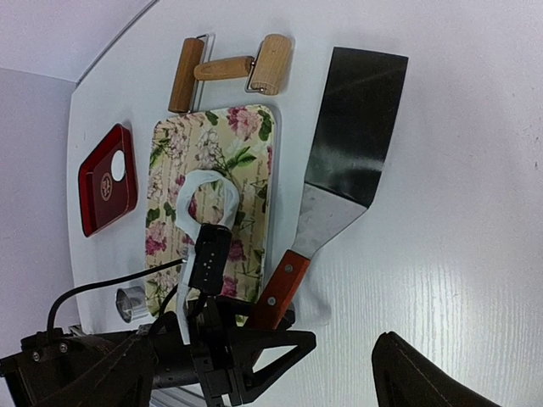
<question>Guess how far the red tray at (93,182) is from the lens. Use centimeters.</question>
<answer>56.4 centimeters</answer>
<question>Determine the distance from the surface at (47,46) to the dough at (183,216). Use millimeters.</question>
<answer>658 millimeters</answer>
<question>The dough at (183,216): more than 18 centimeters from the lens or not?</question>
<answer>yes</answer>
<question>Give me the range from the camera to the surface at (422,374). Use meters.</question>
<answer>0.062 meters</answer>
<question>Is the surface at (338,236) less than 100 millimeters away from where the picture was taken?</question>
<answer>no</answer>
